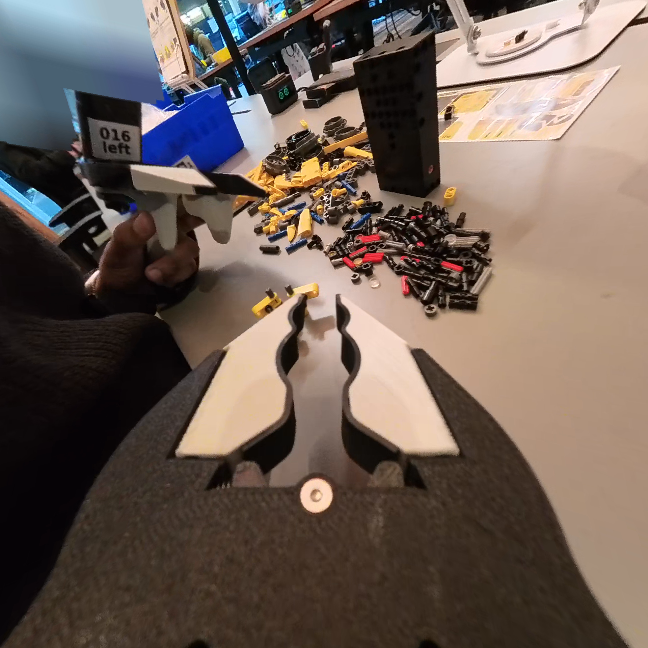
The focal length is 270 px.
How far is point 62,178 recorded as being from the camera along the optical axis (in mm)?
1521

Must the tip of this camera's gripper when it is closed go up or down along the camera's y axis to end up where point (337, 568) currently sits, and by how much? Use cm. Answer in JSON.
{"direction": "down", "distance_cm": 5.3}

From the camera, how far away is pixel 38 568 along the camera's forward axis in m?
0.128

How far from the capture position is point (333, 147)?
14.19 inches

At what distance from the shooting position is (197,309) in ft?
0.902

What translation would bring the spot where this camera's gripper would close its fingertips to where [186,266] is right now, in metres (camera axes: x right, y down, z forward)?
(-0.137, -0.043, 0.119)

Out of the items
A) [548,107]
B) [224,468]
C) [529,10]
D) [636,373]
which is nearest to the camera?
[224,468]

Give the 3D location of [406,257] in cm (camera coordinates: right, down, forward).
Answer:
(6.2, -5.0, 20.4)

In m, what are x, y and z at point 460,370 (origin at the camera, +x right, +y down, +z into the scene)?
(0.074, 0.025, 0.147)

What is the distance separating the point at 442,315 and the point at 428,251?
0.053 metres

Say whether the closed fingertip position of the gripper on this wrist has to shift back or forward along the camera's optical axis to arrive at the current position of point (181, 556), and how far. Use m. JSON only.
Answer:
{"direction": "back", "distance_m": 0.108}

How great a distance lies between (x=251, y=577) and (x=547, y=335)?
0.166 m

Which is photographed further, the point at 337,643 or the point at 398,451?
the point at 398,451

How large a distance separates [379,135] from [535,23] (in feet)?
1.391

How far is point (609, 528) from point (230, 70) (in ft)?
17.006

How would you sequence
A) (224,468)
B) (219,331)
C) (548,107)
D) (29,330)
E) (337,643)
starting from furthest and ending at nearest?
(548,107)
(219,331)
(29,330)
(224,468)
(337,643)

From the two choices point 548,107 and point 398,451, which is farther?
point 548,107

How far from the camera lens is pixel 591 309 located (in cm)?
14.2

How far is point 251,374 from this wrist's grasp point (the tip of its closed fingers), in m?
0.077

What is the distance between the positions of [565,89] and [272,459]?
0.423 m

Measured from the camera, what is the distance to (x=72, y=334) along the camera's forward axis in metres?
0.180

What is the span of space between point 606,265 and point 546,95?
0.247 m

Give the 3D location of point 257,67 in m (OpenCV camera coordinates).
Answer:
(-0.154, -0.594, 0.629)

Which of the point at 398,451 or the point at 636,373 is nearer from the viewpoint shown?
the point at 398,451

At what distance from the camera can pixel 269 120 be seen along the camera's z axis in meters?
0.643

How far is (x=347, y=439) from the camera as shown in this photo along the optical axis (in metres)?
0.078

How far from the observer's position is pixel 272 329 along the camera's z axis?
0.345 ft
